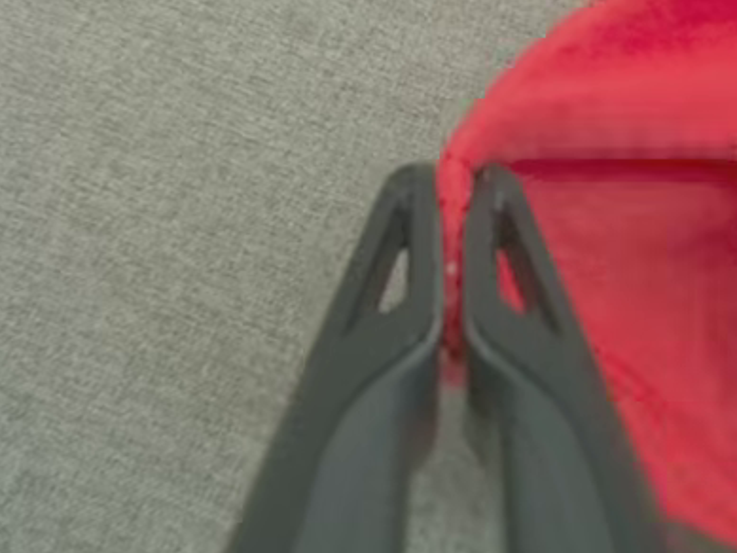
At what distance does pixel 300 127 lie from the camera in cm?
19.8

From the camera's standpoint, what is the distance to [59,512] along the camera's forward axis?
17.5cm

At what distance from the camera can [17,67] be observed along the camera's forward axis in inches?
7.88

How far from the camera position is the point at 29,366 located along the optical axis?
18.1cm

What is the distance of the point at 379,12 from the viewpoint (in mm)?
209

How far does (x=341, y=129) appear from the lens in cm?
19.8

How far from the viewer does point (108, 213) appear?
19.0 centimetres

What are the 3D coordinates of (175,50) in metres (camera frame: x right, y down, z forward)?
(-0.043, -0.050, 0.203)

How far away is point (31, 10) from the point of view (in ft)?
0.673

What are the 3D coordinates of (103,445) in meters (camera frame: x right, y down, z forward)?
(-0.048, 0.031, 0.178)

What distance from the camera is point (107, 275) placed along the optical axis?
0.186m
